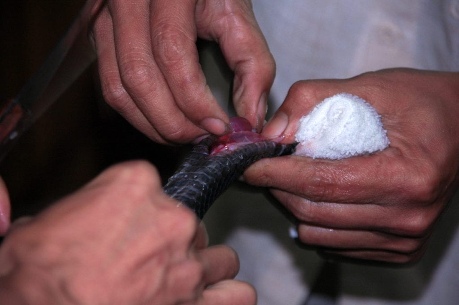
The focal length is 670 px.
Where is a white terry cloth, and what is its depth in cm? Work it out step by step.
Location: (341, 129)
Edge pixels: (295, 135), (381, 123)
Size in pixels = sqrt((381 - 295)^2 + (135 - 123)^2) = 87 px
True size: about 4.2 cm
Depth = focal length * true size / size in pixels = 670 * 4.2 / 87 = 32.3 cm
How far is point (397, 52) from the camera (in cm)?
42.8
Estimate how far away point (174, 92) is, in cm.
33.7
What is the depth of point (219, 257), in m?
0.258
